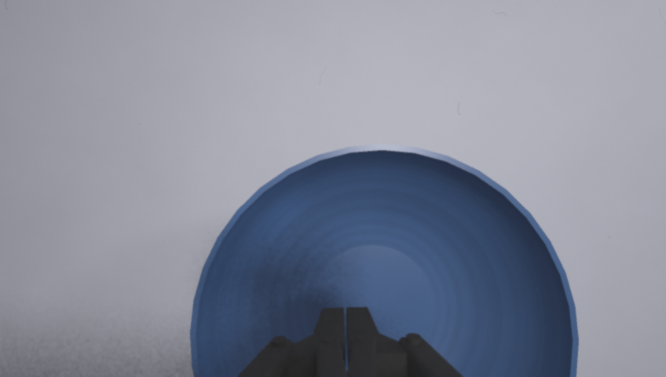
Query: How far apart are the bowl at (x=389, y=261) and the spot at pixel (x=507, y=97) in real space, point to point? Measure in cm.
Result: approx. 13.4 centimeters
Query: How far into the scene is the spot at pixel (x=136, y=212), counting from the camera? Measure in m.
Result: approx. 0.218 meters
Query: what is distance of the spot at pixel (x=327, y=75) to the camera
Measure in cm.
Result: approx. 21.9 centimeters
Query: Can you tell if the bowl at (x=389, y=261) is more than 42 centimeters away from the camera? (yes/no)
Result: no
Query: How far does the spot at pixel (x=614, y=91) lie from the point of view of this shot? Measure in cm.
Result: approx. 21.4 centimeters
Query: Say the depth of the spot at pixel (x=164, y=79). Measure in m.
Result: approx. 0.221 meters
